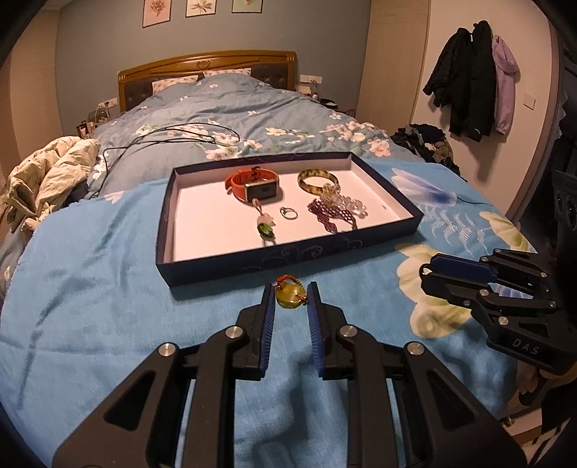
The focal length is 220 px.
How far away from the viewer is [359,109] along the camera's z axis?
232.7 centimetres

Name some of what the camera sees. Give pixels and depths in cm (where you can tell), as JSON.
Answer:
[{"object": "gold bangle", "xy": [317, 179]}, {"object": "black cable", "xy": [173, 135]}, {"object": "dark blue tray", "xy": [289, 257], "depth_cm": 20.3}, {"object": "silver ring", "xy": [289, 213]}, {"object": "yellow-green stone pendant", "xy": [289, 300], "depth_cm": 12.0}, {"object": "blue flowered blanket", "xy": [90, 288]}]

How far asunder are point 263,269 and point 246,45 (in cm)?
235.0

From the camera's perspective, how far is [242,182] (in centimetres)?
31.1

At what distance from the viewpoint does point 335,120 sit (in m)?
0.940

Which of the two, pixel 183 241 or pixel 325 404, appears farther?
pixel 183 241

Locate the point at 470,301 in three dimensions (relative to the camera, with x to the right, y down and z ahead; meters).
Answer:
(0.116, 0.044, 0.102)

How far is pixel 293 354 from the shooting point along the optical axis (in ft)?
0.484

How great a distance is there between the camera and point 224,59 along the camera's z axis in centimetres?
156.7

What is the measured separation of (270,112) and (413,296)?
1.149 meters

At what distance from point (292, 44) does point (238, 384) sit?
8.375 ft

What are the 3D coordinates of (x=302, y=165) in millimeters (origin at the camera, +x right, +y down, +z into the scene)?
(20, -109, 349)

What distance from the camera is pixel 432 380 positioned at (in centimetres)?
5.1

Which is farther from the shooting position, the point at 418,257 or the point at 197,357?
the point at 418,257

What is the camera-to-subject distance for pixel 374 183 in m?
0.325

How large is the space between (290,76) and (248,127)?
1498mm

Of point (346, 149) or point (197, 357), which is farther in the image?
point (346, 149)

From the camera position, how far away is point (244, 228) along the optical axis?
24.3cm
